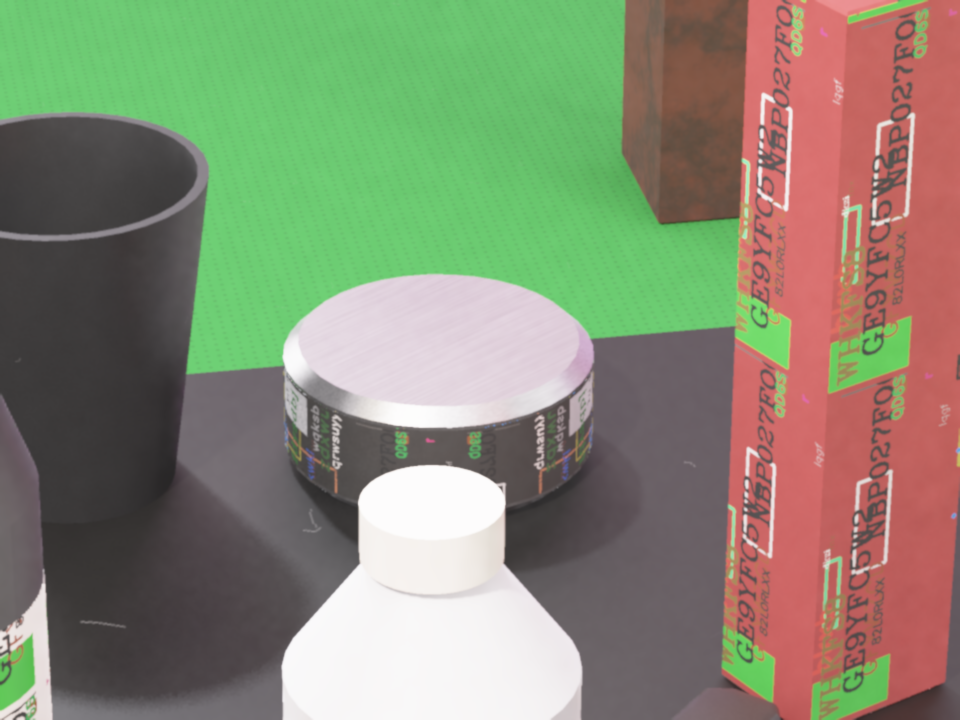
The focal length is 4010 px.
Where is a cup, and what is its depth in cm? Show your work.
Pixel: (98, 303)
Edge pixels: (104, 114), (104, 519)
Span in pixels = 519 - 114 = 405 px
True span ≈ 11.0 cm
Depth = focal length · true span / span in pixels = 4010 · 11.0 / 405 = 108.9 cm
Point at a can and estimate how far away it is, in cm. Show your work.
Pixel: (439, 386)
Edge pixels: (284, 388), (592, 396)
Span in pixels = √((592 - 284)² + (396 - 388)²) = 308 px
True span ≈ 8.4 cm
Depth = focal length · true span / span in pixels = 4010 · 8.4 / 308 = 109.4 cm
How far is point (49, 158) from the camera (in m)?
1.09
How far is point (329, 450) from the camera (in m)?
1.08
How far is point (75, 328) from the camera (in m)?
1.04
